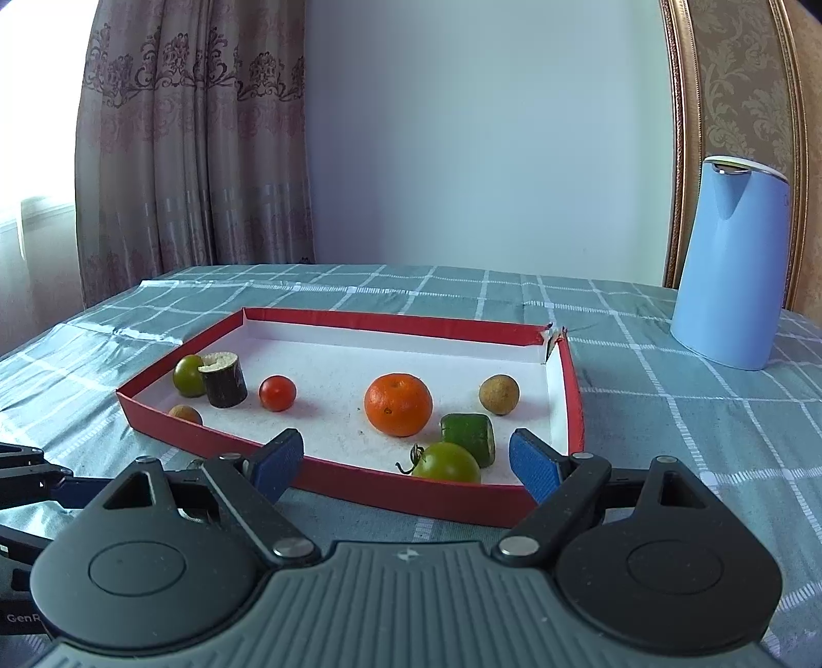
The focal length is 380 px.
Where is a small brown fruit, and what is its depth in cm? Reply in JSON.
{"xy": [501, 390], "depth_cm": 25.9}
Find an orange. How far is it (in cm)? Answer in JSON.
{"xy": [398, 400], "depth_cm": 24.2}
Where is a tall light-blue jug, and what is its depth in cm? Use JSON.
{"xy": [732, 286], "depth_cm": 30.5}
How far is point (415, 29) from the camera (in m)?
0.94
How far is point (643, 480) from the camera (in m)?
0.08
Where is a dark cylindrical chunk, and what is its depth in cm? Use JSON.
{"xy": [221, 369], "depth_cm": 26.8}
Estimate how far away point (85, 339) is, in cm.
41.0
